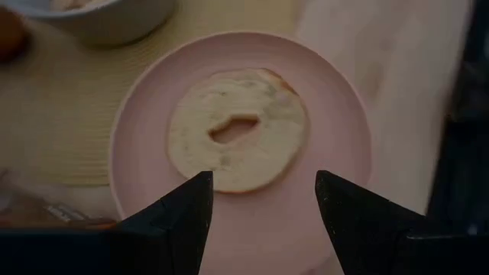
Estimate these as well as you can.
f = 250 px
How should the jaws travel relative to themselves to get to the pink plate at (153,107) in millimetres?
left by 90, up by 9, forward by 111
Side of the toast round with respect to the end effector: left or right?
left
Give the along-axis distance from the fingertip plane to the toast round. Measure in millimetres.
92
